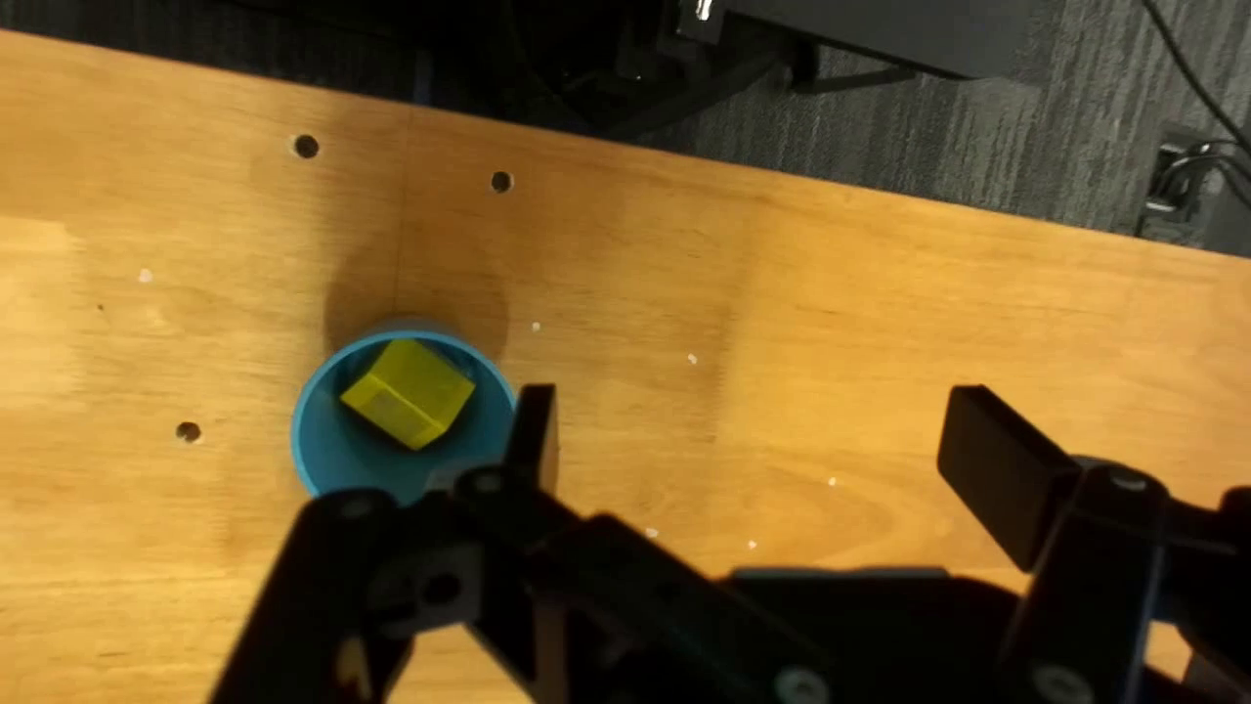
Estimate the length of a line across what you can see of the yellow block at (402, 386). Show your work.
Real size ≈ 4.2 cm
Endpoints: (370, 363), (453, 423)
Apparent size = √((453 − 370)² + (423 − 363)²) = 102 px
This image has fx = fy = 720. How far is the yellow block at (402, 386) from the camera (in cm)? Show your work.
Distance = focal length × real size ÷ apparent size = 720 × 4.2 ÷ 102 = 29.6 cm
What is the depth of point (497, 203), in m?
0.33
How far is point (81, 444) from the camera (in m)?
0.30
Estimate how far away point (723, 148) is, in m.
1.12
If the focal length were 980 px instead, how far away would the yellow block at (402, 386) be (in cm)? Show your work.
Distance = focal length × real size ÷ apparent size = 980 × 4.2 ÷ 102 = 40.4 cm
